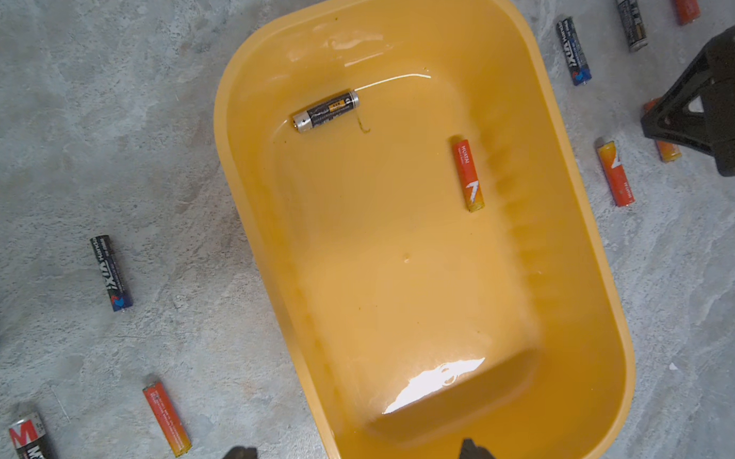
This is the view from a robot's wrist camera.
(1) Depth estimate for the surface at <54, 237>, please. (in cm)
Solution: ~20.5 cm
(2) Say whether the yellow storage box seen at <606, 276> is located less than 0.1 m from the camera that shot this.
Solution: No
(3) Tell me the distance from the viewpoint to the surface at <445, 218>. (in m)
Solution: ~0.237 m
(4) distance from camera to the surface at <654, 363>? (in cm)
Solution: ~25.8 cm
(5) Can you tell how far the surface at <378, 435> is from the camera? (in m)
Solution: ~0.220 m
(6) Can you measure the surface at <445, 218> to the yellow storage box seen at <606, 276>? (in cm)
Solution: ~9.4 cm
